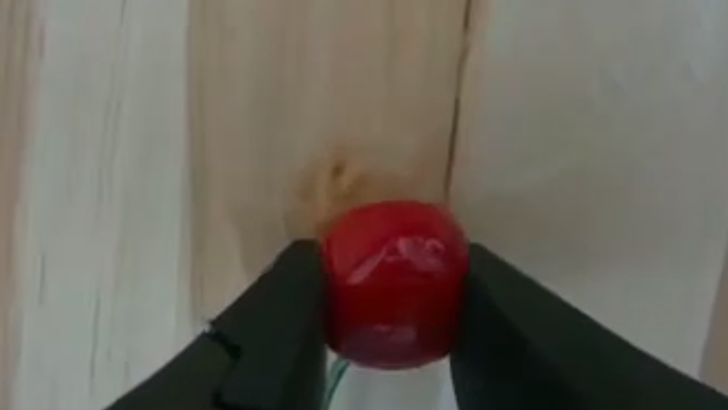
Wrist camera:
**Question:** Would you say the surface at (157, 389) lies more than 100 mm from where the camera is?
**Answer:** no

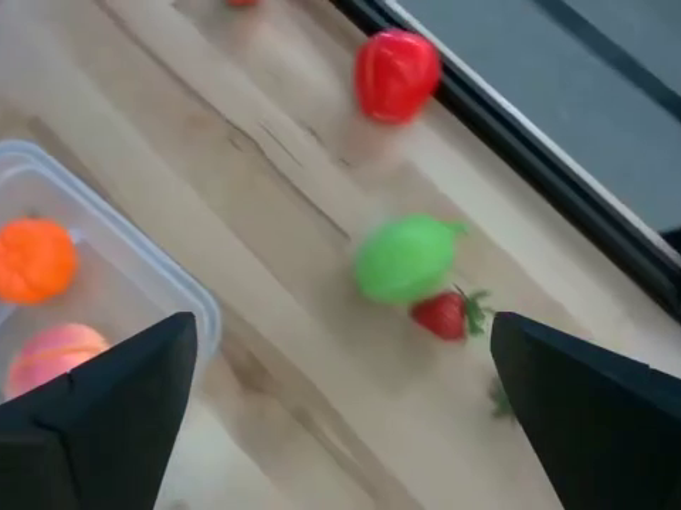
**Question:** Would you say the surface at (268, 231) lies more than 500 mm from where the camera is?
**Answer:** no

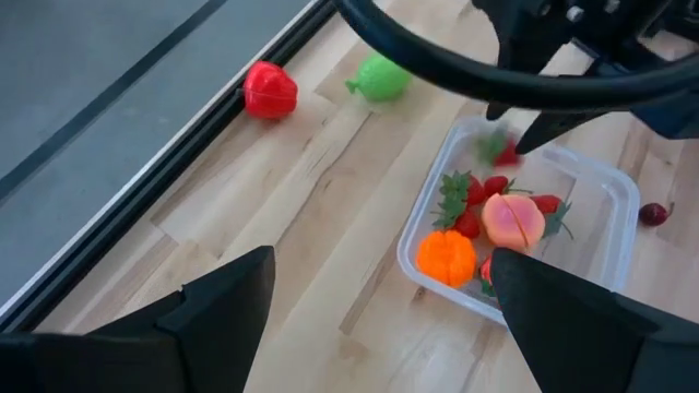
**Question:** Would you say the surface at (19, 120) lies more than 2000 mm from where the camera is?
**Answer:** no

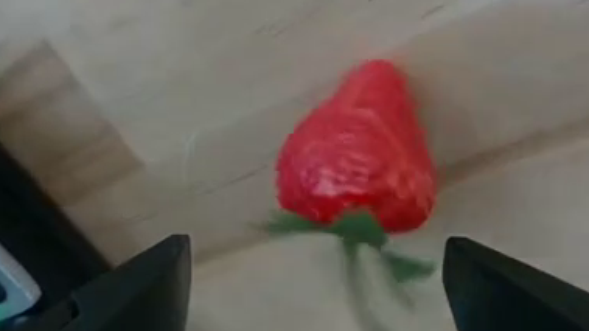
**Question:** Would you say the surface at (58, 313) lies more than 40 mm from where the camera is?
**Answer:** yes

